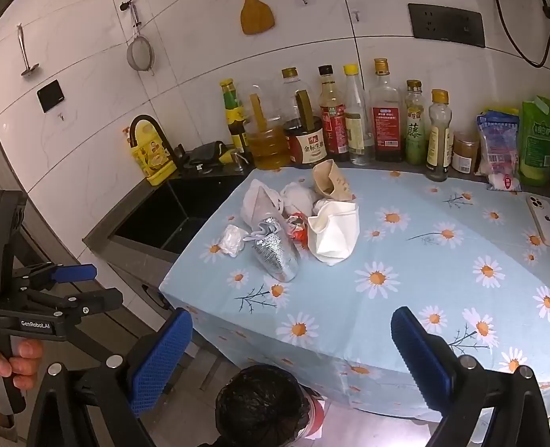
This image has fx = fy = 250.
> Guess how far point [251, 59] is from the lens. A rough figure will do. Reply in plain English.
From the lens, point [251, 59] is about 56 centimeters away.
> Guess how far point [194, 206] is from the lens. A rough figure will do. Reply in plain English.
From the lens, point [194, 206] is about 90 centimeters away.
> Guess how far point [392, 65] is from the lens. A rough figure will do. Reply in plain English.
From the lens, point [392, 65] is about 42 centimeters away.
